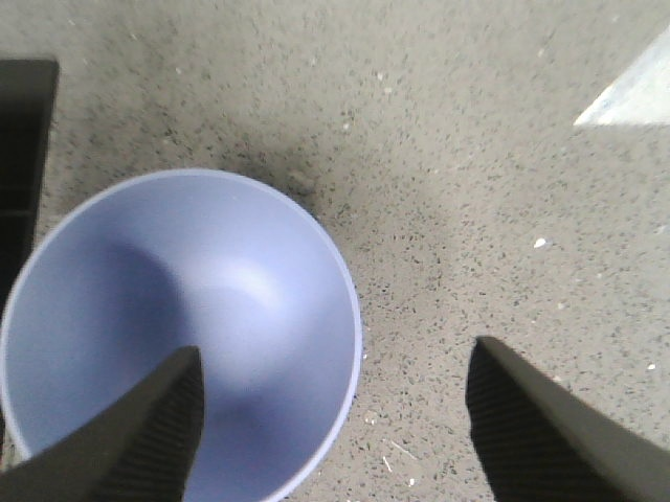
(1) Straight-line distance, gripper fingertips to the light blue bowl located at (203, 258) (cm)? Just the number.
Solution: 17.1
